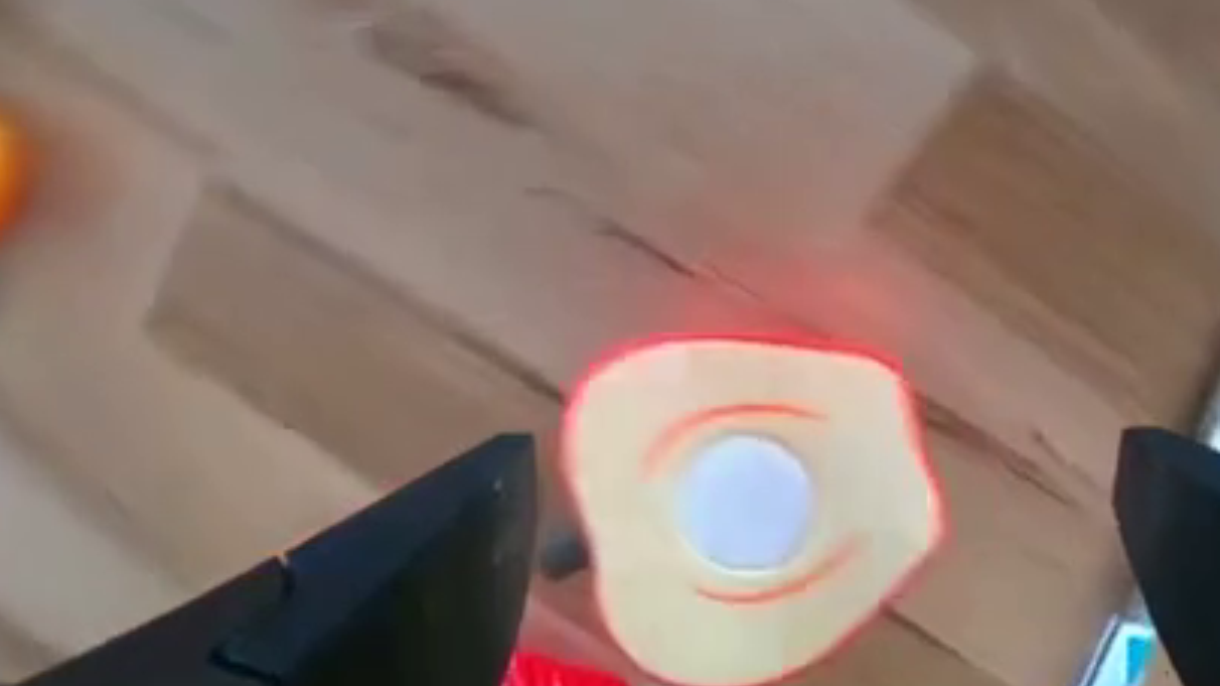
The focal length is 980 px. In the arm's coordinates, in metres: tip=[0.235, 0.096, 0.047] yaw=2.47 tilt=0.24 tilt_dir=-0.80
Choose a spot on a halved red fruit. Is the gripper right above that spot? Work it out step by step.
Halved red fruit: pixel (750, 509)
Where the gripper would land: (879, 363)
Error right in the image ≈ -0.016 m
Error up in the image ≈ -0.022 m
Image right, in the arm's axes = (cos(yaw), sin(yaw)) = (cos(2.47), sin(2.47)) = (-0.783, 0.622)
Image up, in the arm's axes = (-sin(yaw), cos(yaw)) = (-0.622, -0.783)
Move = error right × image right + error up × image up = -0.016 × (-0.783, 0.622) + (-0.022) × (-0.622, -0.783) = (0.026, 0.007) m
Goal = tip + move = (0.235, 0.096) + (0.026, 0.007) = (0.261, 0.103) m
Distance to move = √(0.026² + 0.007²) = 0.027 m
Lined up (within 0.02 m)? 0.027 ≥ 0.02, so no
